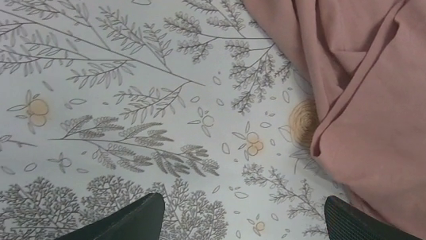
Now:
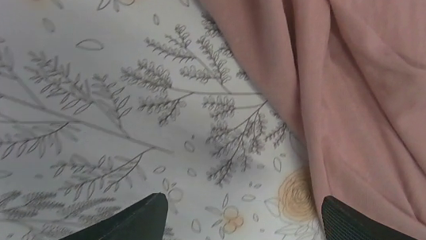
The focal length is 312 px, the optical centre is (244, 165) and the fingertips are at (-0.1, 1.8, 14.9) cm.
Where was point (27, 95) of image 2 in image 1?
[97, 39]
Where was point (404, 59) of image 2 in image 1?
[373, 1]
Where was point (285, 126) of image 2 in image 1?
[290, 65]
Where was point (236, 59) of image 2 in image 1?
[247, 11]
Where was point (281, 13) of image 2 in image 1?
out of view
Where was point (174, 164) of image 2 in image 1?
[206, 94]
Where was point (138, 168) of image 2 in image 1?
[179, 97]
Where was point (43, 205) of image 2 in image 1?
[108, 127]
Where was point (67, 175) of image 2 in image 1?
[126, 102]
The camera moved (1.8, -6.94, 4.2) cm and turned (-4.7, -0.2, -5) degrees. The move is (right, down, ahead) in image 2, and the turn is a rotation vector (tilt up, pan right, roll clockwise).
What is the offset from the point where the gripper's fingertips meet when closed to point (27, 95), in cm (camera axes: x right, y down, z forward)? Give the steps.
In image 1: (97, 39)
Lens distortion: small
Without the rotation = (97, 39) rotated by (4.7, 0.2, 5) degrees = (106, -5)
Shift in y = -5 - 95 = -100 px
Pixels from centre = -5 - 165 = -170 px
Depth = (focal length × move down - pixels from centre × move ahead) / shift = (312 × (-6.94) - (-170) × 4.2) / (-100) = (-2165.28 - (-714)) / (-100) = -1451.28 / (-100) = 14.5 cm
Right of the camera = (x - centre x) × depth / focal length = (27 - 244) × 14.5 / 312 = -10.1 cm
Down from the camera = (y - centre y) × depth / focal length = (95 - 165) × 14.5 / 312 = -3.3 cm
Offset = (right, down, depth) - fingertips = (-10.1, -3.3, 14.5) - (-0.1, 1.8, 14.9) = (-10.0, -5.1, -0.4) cm
Is that point where the fingertips would close? no
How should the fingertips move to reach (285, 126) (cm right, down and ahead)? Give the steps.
In image 1: (290, 65)
Lens distortion: small
Without the rotation = (290, 65) rotated by (4.7, 0.2, 5) degrees = (302, 41)
Shift in y = 41 - 126 = -85 px
Pixels from centre = 41 - 165 = -124 px
Depth = (focal length × move down - pixels from centre × move ahead) / shift = (312 × (-6.94) - (-124) × 4.2) / (-85) = (-2165.28 - (-520.8)) / (-85) = -1644.48 / (-85) = 19.3 cm
Right of the camera = (x - centre x) × depth / focal length = (285 - 244) × 19.3 / 312 = 2.5 cm
Down from the camera = (y - centre y) × depth / focal length = (126 - 165) × 19.3 / 312 = -2.4 cm
Offset = (right, down, depth) - fingertips = (2.5, -2.4, 19.3) - (-0.1, 1.8, 14.9) = (2.6, -4.2, 4.4) cm
Is that point where the fingertips would close? no
